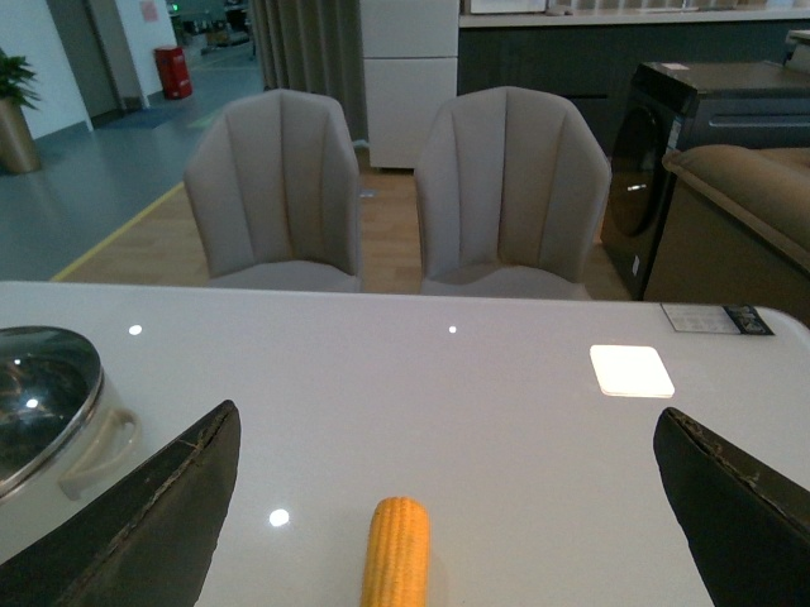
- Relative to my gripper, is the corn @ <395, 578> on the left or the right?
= left
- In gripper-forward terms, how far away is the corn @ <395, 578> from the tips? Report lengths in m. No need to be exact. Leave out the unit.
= 0.14
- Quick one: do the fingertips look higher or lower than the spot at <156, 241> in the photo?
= lower
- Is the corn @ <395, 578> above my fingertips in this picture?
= no
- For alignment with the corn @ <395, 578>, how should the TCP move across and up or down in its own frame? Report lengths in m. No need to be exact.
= 0.02 left; 0.28 down
